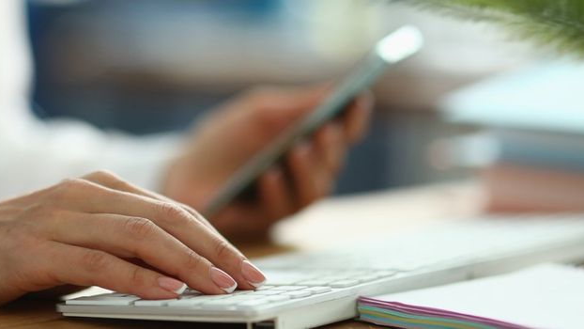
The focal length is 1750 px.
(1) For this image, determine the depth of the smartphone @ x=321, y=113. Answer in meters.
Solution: approx. 0.923 m
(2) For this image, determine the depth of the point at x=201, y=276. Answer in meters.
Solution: approx. 0.660 m
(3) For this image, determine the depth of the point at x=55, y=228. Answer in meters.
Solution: approx. 0.683 m
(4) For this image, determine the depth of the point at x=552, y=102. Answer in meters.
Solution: approx. 1.050 m
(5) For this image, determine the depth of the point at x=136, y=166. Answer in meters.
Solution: approx. 1.056 m
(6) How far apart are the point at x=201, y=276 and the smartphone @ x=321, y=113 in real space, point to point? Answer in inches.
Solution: approx. 11.0 in
